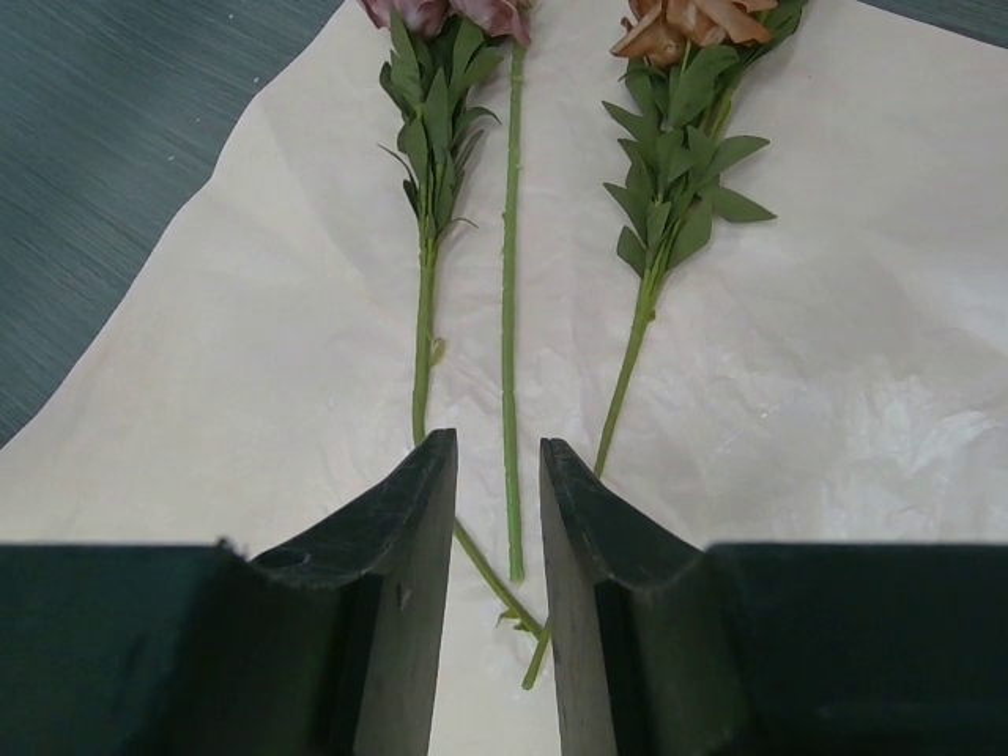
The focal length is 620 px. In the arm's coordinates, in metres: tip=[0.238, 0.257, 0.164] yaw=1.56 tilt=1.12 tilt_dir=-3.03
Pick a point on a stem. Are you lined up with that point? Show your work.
Stem: at (512, 484)
Where the gripper would land, going straight down: (578, 486)
Gap right in the picture ≈ -0.031 m
Gap up in the picture ≈ 0.002 m
Picture right, in the arm's axes = (cos(yaw), sin(yaw)) = (cos(1.56), sin(1.56)) = (0.011, 1.000)
Picture up, in the arm's axes = (-sin(yaw), cos(yaw)) = (-1.000, 0.011)
Move = gap right * picture right + gap up * picture up = -0.031 * (0.011, 1.000) + 0.002 * (-1.000, 0.011) = (-0.002, -0.031) m
Goal = tip + move = (0.238, 0.257) + (-0.002, -0.031) = (0.236, 0.226) m
Distance to move = sqrt((-0.002)^2 + (-0.031)^2) = 0.031 m
Lined up (within 0.02 m)? 0.031 >= 0.02, so no
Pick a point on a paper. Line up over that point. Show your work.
Paper: at (816, 392)
Where the gripper would land, going straight down: (578, 486)
Gap right in the picture ≈ 0.106 m
Gap up in the picture ≈ 0.039 m
Picture right, in the arm's axes = (cos(yaw), sin(yaw)) = (cos(1.56), sin(1.56)) = (0.011, 1.000)
Picture up, in the arm's axes = (-sin(yaw), cos(yaw)) = (-1.000, 0.011)
Move = gap right * picture right + gap up * picture up = 0.106 * (0.011, 1.000) + 0.039 * (-1.000, 0.011) = (-0.038, 0.106) m
Goal = tip + move = (0.238, 0.257) + (-0.038, 0.106) = (0.200, 0.363) m
Distance to move = sqrt((-0.038)^2 + 0.106^2) = 0.113 m
Lined up before moving (within 0.02 m)? 0.113 >= 0.02, so no
